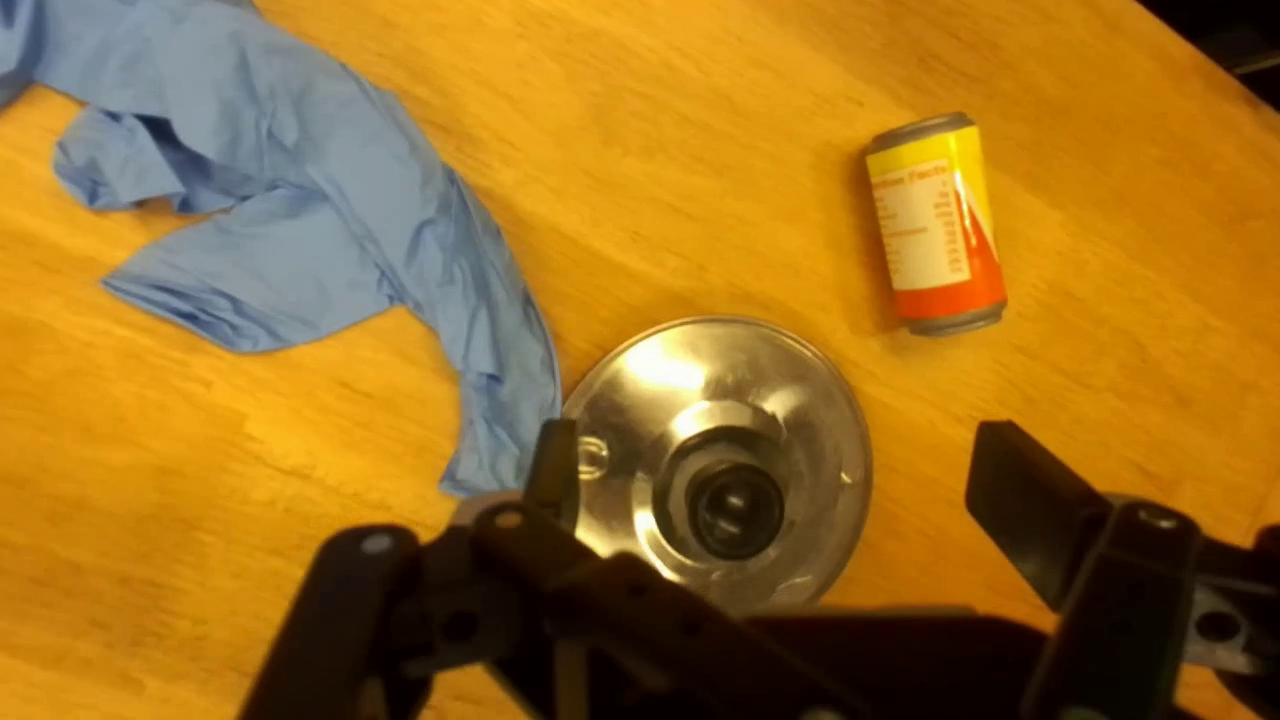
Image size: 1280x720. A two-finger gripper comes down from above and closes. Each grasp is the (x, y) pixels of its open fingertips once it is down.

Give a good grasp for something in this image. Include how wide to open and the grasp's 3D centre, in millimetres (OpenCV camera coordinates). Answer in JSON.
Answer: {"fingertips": [[801, 265], [1023, 248]], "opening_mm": 70, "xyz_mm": [78, -30, 209]}

